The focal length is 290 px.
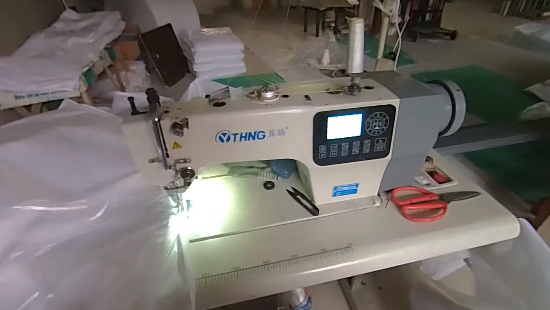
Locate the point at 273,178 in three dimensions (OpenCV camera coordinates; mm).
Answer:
(-4, 53, 662)

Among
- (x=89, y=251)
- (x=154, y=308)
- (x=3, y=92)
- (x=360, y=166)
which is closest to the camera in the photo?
(x=154, y=308)

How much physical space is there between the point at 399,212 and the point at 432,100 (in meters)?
0.226

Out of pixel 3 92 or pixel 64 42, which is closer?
pixel 3 92

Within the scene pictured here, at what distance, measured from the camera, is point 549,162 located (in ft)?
4.404

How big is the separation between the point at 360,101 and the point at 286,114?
131 mm

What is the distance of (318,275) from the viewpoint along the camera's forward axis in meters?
0.496

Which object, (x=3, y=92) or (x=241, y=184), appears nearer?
(x=241, y=184)

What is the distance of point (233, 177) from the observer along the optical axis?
67.4cm

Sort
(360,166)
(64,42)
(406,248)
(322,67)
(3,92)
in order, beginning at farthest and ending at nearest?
1. (64,42)
2. (3,92)
3. (322,67)
4. (360,166)
5. (406,248)

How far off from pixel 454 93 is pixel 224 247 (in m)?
0.517

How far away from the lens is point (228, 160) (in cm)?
51.3

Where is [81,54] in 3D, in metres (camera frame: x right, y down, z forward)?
(-1.356, -0.705, 2.031)

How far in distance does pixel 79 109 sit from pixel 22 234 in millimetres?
423

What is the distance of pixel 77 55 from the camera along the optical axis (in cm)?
201.1

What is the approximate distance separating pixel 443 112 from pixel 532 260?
15.93 inches

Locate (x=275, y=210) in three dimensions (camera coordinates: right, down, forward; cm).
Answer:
(0.0, 11.5, 59.9)

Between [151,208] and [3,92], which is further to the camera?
[3,92]

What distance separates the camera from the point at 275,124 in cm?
48.0

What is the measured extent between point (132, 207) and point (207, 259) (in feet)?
0.618

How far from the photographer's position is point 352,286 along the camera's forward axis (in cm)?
116.1

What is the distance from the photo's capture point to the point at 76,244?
0.492 metres

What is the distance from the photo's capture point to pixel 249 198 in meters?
0.626
